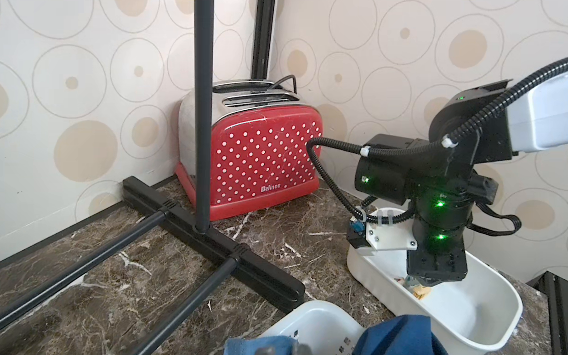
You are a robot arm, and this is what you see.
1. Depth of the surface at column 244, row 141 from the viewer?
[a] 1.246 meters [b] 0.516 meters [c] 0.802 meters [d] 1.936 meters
b
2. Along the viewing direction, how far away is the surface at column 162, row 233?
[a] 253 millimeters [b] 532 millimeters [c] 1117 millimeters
b
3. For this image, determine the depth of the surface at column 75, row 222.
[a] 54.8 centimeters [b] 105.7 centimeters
a
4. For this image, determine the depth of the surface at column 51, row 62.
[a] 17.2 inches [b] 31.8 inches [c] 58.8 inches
a
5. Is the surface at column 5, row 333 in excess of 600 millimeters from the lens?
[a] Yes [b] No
b
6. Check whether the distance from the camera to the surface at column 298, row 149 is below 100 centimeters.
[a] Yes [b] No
a
